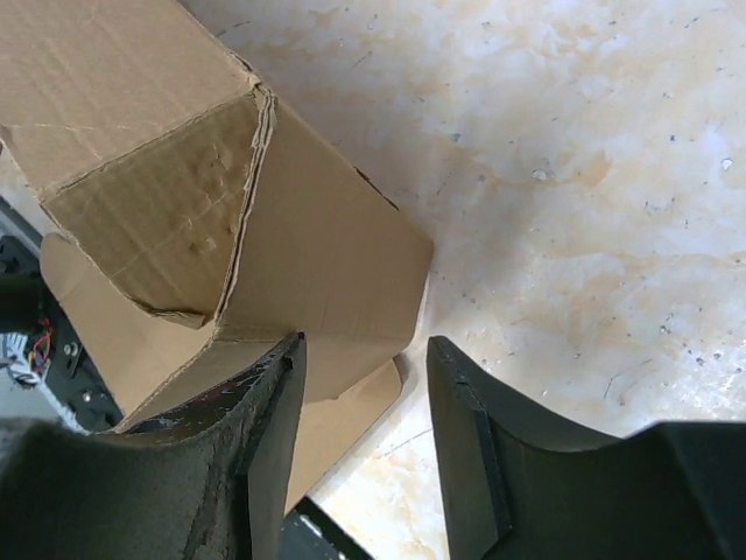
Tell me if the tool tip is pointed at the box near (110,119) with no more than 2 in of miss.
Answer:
no
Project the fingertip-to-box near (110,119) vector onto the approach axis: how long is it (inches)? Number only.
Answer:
1.7
